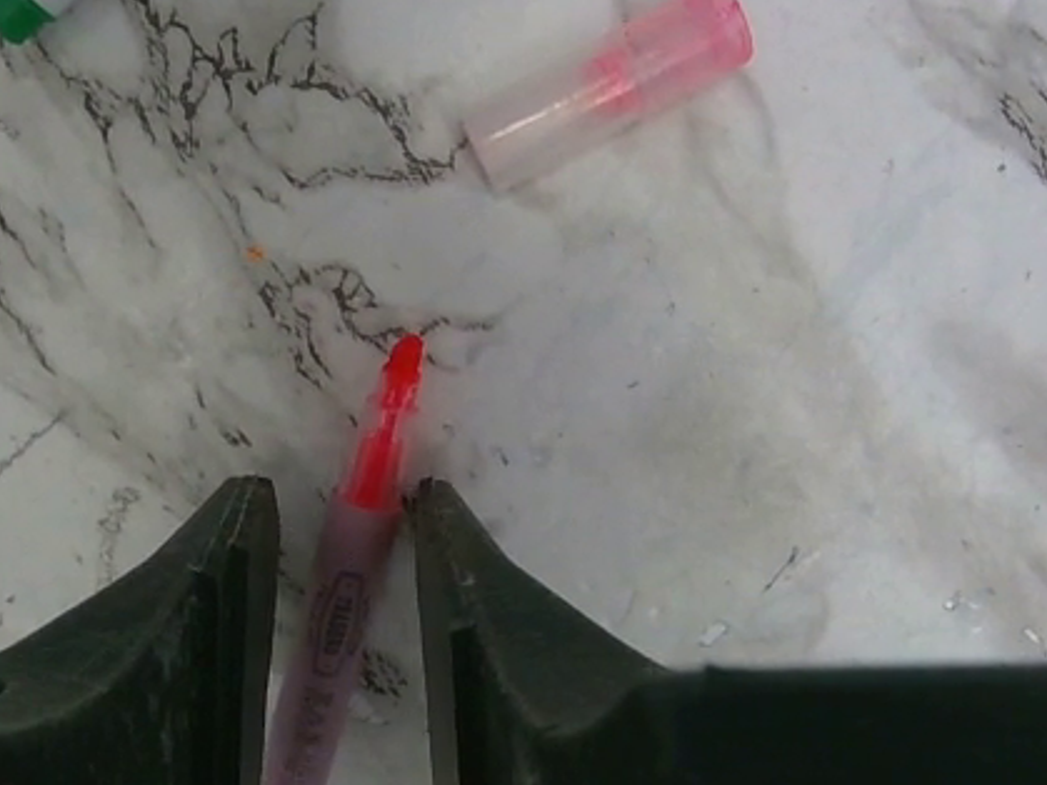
Approaching the translucent pink cap at (x=610, y=81) to sweep it apart from the slim pink pen at (x=323, y=643): come at it from the left or right, in camera terms? left
Turn the picture a quarter turn clockwise: would the slim pink pen at (x=323, y=643) be below or above the translucent pink cap at (x=610, y=81)? above
